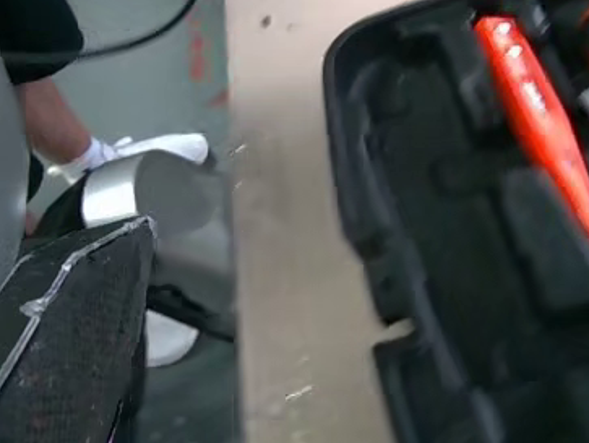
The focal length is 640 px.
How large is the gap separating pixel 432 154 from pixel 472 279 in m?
0.052

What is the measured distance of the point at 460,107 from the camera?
23.5cm

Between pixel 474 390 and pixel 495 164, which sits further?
pixel 495 164

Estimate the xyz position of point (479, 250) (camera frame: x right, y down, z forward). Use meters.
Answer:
(0.060, 0.009, 0.208)

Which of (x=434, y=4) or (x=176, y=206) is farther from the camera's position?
(x=176, y=206)

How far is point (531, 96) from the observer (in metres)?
0.216

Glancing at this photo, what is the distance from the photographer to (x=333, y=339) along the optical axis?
0.720 ft

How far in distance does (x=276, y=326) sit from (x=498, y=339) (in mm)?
76

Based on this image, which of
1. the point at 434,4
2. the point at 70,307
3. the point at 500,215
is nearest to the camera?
the point at 70,307

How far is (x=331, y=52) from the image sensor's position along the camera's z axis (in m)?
0.241

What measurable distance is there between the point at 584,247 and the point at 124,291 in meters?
0.149

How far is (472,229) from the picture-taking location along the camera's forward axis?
0.212m

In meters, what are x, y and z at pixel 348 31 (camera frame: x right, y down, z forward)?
(0.021, -0.075, 0.245)

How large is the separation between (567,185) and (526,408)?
6.9 cm

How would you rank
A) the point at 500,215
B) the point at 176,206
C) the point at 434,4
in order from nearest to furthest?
1. the point at 500,215
2. the point at 434,4
3. the point at 176,206

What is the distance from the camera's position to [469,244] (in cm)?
21.0

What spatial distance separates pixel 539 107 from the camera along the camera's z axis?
21.3 cm

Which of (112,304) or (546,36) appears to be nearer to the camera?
(112,304)

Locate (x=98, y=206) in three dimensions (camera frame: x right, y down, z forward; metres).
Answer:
(-0.115, -0.009, 0.383)

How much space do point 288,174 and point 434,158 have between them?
59 millimetres

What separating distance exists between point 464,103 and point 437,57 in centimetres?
2.8

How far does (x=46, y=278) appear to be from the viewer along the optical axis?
0.075m

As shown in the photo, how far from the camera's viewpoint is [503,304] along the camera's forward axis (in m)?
0.197
